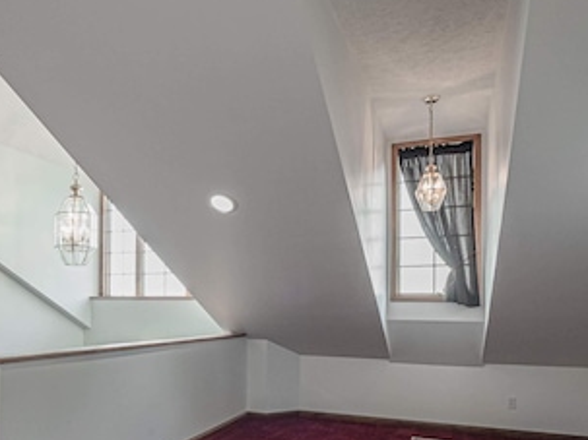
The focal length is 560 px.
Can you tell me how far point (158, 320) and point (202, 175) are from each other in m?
3.72

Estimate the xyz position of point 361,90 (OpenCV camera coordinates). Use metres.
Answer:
(0.45, -0.93, 4.61)

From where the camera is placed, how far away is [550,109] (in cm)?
317

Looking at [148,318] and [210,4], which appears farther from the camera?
[148,318]

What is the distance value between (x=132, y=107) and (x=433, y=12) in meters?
1.86

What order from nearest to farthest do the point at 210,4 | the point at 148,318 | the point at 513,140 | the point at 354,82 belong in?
1. the point at 210,4
2. the point at 513,140
3. the point at 354,82
4. the point at 148,318

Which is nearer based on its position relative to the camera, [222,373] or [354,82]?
[354,82]

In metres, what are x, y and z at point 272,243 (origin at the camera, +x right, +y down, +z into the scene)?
(-0.19, 0.20, 4.38)

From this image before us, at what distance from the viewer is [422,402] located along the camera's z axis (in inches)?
241

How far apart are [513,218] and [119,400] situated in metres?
2.86

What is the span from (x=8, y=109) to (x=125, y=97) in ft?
8.01

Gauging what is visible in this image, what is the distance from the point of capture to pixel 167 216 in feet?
13.9

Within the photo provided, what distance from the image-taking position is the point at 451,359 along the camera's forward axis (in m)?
5.99

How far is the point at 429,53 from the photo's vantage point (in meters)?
4.35

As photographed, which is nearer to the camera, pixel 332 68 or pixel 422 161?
pixel 332 68

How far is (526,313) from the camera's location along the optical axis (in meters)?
4.86

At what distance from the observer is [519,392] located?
5.89 meters

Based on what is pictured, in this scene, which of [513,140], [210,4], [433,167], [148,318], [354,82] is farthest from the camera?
[148,318]

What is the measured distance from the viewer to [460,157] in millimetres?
5807

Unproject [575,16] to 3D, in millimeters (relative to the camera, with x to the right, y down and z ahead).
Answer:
(1121, -807, 2773)

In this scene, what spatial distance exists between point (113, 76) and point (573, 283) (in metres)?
3.46

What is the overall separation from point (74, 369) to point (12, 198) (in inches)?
138

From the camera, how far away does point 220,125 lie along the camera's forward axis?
3449mm
